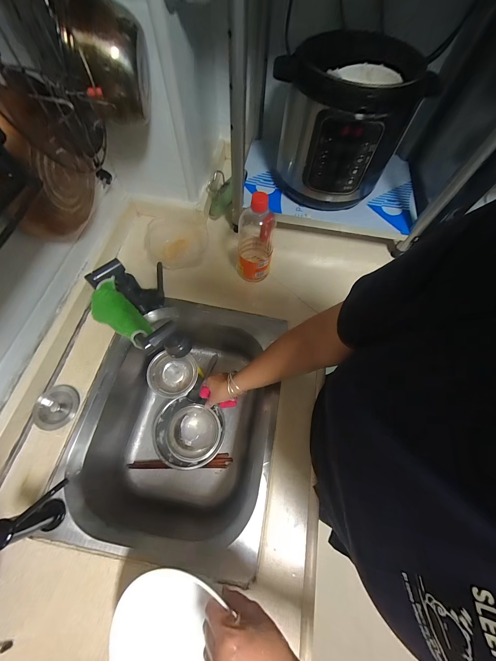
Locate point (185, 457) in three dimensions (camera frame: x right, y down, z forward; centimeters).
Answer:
(-15.0, 30.6, 58.3)

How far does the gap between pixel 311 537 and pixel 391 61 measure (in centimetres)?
104.8

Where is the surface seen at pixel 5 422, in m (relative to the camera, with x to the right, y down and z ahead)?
(-0.460, 0.174, 0.462)

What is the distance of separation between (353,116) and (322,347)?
1.432 feet

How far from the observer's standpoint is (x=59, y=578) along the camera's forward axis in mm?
396

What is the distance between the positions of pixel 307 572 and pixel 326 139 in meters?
0.791

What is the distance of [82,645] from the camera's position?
0.366 metres

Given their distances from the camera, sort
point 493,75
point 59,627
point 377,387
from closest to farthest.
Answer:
1. point 377,387
2. point 59,627
3. point 493,75

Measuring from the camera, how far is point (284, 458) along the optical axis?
478mm

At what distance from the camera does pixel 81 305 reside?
1.914 feet

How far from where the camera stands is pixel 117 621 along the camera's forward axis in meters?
0.337

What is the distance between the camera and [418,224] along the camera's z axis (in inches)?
23.15

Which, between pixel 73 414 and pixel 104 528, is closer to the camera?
pixel 104 528

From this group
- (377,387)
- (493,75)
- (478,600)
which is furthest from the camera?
(493,75)

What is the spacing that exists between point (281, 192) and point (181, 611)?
0.873m

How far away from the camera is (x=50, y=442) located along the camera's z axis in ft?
1.579

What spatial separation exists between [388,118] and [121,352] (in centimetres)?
74.6

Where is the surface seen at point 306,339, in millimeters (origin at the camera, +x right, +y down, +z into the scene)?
(93, 14, 385)

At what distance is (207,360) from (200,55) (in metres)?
0.793

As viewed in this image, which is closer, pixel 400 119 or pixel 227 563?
pixel 227 563

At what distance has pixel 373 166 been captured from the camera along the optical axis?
21.64 inches

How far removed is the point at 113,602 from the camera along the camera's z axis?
38.4 centimetres

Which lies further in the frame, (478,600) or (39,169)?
(39,169)
